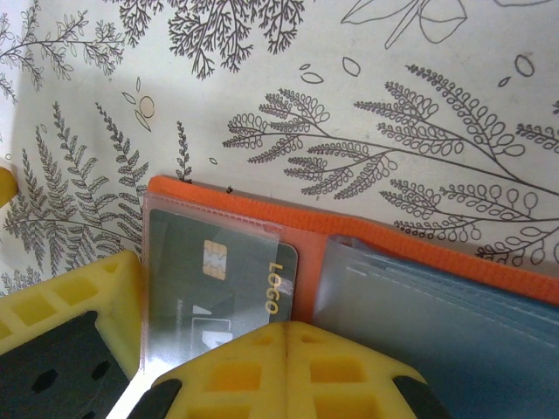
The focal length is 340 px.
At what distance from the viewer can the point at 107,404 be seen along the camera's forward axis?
107 mm

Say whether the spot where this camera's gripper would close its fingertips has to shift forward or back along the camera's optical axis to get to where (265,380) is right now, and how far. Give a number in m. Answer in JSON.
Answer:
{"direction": "back", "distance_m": 0.030}

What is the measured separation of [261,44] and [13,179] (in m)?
0.155

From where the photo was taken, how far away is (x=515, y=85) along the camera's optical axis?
0.066m

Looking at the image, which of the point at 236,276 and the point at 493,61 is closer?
the point at 493,61

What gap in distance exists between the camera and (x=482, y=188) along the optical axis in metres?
0.072

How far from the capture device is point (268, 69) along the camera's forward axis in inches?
3.61

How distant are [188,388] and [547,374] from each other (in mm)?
68

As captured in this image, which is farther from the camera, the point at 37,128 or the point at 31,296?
the point at 37,128

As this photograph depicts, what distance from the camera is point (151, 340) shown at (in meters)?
0.128

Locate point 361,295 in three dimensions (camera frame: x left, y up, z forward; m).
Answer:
(-0.019, -0.021, 0.082)

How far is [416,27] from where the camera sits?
0.239ft

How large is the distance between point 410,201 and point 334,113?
28mm

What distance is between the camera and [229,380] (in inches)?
2.83

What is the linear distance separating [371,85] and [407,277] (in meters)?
0.045

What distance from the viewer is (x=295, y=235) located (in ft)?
0.296

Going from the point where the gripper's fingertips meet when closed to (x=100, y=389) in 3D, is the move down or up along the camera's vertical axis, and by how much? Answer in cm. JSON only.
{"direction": "down", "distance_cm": 1.9}

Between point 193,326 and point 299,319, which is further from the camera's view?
point 193,326

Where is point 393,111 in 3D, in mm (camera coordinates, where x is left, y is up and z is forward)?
(-26, 22, 78)

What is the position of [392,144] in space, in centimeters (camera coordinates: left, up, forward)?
(-2.6, 1.5, 7.9)

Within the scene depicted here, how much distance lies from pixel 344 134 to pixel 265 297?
0.163 ft

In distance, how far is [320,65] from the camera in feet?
0.277

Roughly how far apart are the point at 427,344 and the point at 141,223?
103mm

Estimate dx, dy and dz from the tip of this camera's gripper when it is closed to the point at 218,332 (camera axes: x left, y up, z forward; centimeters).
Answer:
(2.2, -0.4, 1.7)

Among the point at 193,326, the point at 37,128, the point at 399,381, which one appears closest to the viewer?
the point at 399,381

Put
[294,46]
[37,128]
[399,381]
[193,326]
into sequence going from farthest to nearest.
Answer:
[37,128]
[193,326]
[294,46]
[399,381]

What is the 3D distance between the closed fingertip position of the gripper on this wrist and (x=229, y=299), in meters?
0.022
